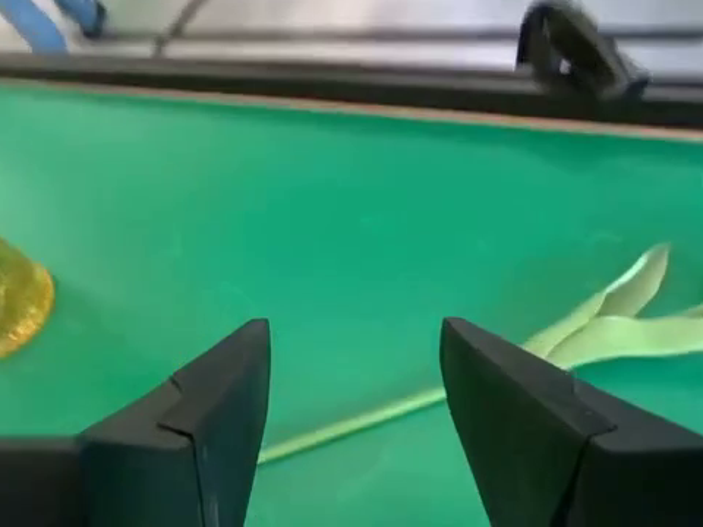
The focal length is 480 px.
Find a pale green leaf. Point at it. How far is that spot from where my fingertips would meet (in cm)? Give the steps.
Where the fingertips would meet: pixel (357, 341), depth ≈ 10.9 cm
Pale green leaf: pixel (614, 337), depth ≈ 19.6 cm
Ahead = object depth − fingertip depth = 19.6 − 10.9 = 8.7 cm
Right of the fingertips ≈ 11.6 cm
Down from the fingertips ≈ 1.3 cm
Total distance = √(ahead² + right² + down²) = √(8.7² + 11.6² + 1.3²) = 14.6 cm
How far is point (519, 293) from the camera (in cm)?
22.0
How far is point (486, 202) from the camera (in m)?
0.250
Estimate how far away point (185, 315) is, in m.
0.263
